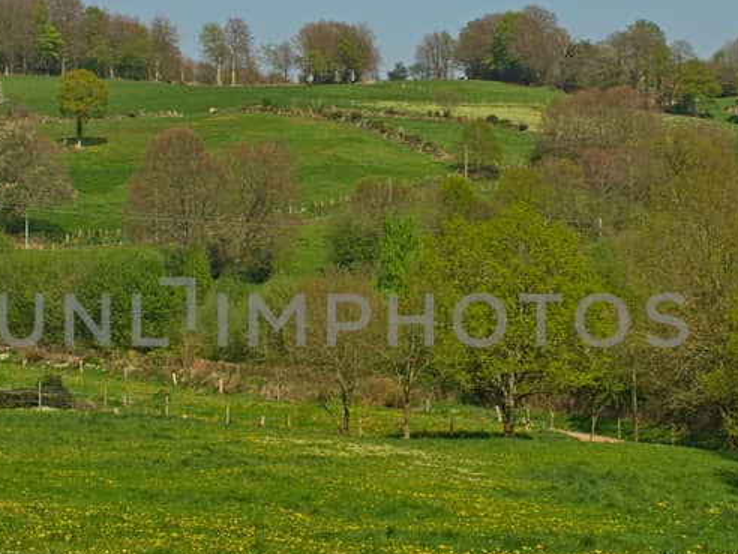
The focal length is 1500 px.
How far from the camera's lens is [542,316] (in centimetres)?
6540

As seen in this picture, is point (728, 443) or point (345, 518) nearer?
point (345, 518)

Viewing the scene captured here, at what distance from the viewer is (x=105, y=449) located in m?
47.3

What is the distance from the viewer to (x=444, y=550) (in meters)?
25.1

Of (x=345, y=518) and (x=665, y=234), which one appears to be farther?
(x=665, y=234)

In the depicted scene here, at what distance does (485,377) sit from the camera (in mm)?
65348

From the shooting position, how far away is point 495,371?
2559 inches

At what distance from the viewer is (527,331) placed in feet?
214

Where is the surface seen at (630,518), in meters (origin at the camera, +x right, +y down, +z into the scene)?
(6.36, 5.89, 36.58)

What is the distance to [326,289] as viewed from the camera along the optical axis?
77352 mm

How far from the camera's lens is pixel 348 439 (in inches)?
2387

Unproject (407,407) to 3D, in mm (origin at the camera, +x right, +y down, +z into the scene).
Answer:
(1617, 5580, 63997)

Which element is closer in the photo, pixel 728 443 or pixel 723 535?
pixel 723 535

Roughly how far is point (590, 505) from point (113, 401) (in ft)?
129

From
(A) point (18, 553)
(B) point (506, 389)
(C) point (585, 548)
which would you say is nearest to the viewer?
(A) point (18, 553)

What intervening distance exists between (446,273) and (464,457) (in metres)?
15.1

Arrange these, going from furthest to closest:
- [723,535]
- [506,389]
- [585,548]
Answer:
[506,389], [723,535], [585,548]

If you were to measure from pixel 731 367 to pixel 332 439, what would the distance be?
699 inches

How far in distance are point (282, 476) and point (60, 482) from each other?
23.2 ft

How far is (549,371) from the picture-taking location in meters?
65.6

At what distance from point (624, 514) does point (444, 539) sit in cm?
1093

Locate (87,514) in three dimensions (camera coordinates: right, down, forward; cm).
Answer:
(-571, 481, 3025)

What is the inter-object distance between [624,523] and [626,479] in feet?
39.5
